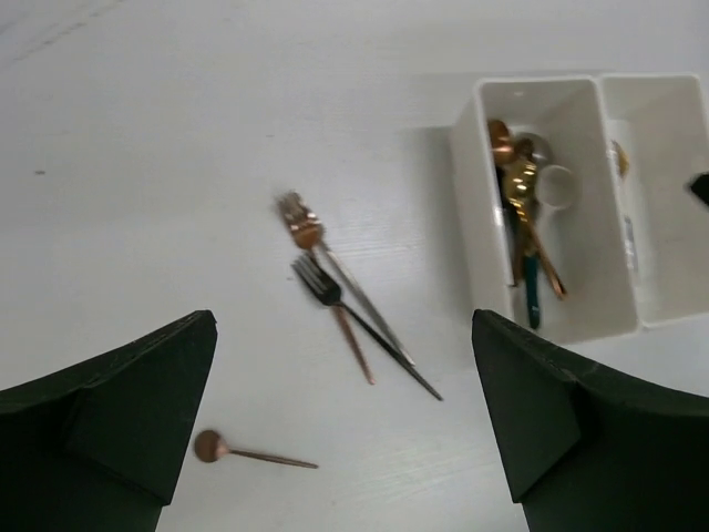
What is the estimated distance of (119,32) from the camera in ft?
1.436

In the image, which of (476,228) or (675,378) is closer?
(476,228)

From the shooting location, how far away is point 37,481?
68 mm

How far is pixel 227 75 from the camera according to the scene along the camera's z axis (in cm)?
45.8

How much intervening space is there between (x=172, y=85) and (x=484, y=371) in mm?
446

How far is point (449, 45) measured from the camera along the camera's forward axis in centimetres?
52.0

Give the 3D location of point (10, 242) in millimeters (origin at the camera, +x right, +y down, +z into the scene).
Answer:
(-322, -28, 398)

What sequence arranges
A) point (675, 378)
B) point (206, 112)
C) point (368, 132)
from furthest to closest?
point (675, 378)
point (368, 132)
point (206, 112)

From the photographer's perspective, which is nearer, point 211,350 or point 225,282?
point 211,350

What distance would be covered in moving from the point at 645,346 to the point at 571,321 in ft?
0.406

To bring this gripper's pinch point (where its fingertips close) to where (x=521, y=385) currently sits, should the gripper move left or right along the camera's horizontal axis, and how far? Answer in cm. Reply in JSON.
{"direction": "right", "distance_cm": 4.5}

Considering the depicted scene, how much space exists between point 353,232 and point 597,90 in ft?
0.950

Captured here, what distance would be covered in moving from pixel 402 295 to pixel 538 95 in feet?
0.847

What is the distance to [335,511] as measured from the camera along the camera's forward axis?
0.436m

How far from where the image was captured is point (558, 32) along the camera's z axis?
0.558 metres

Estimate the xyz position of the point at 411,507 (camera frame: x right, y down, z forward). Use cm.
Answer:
(5.7, 24.7, 45.3)

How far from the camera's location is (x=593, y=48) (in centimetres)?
56.7

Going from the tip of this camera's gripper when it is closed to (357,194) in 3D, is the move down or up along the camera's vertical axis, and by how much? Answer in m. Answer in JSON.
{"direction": "up", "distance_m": 0.101}

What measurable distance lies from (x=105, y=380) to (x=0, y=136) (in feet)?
1.489

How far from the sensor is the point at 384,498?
448mm

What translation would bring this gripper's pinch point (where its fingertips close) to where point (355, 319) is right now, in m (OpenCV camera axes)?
(0.003, 0.034, 0.310)

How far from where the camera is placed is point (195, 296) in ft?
1.404

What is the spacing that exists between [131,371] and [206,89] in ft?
1.410

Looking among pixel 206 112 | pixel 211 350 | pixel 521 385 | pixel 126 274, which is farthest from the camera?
pixel 206 112

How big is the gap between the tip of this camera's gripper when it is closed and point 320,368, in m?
0.311

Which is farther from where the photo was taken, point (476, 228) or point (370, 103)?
point (370, 103)

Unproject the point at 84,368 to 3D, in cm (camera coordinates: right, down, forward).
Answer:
(-6.0, 2.1, 9.4)
